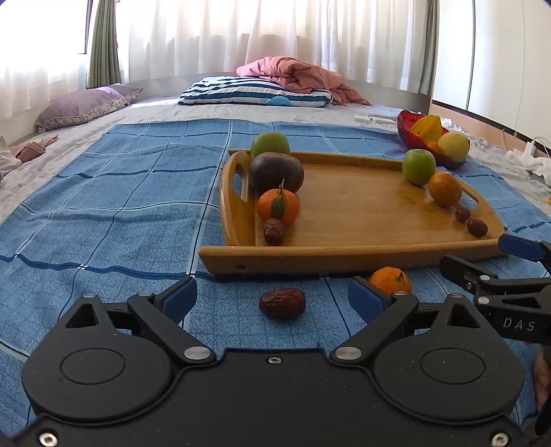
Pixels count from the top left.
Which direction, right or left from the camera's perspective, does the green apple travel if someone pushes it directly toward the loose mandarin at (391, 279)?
right
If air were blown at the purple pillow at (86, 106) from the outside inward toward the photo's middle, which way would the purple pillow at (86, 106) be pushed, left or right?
right
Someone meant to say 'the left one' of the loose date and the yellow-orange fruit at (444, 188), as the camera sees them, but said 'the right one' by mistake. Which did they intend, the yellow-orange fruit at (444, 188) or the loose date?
the loose date
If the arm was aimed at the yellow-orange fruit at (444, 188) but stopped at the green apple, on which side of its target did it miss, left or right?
left
